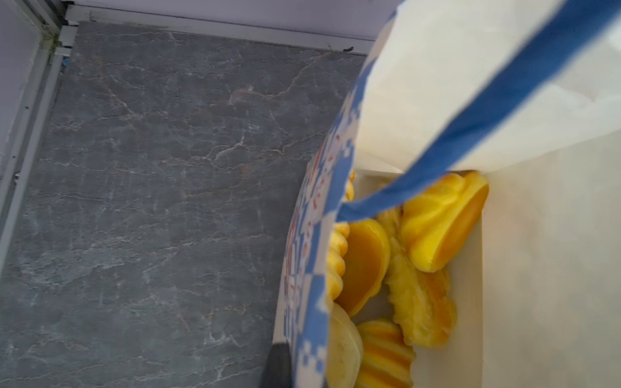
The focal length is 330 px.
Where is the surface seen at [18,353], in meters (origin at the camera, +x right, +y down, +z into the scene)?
(-0.274, 0.139, 0.296)

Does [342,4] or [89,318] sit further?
[342,4]

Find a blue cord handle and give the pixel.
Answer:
[547,53]

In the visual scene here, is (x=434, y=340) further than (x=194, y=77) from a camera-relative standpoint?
No

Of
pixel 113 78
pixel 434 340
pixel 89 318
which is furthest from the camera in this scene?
pixel 113 78

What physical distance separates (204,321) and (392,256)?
0.623 feet

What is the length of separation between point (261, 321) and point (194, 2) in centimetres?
35.0

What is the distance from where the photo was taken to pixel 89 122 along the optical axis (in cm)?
34.9

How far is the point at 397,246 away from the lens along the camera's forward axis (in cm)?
29.3

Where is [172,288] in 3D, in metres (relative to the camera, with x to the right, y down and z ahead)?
(-0.140, 0.089, 0.327)

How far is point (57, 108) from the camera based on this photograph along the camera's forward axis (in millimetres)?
347

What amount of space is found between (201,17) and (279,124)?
16.7cm

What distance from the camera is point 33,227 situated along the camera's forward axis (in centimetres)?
31.9

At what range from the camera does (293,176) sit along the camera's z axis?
0.369m

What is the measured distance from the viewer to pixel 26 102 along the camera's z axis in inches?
14.43

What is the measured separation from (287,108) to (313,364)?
342 millimetres

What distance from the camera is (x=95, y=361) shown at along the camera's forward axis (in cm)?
30.4

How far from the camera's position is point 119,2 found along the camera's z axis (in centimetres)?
38.1
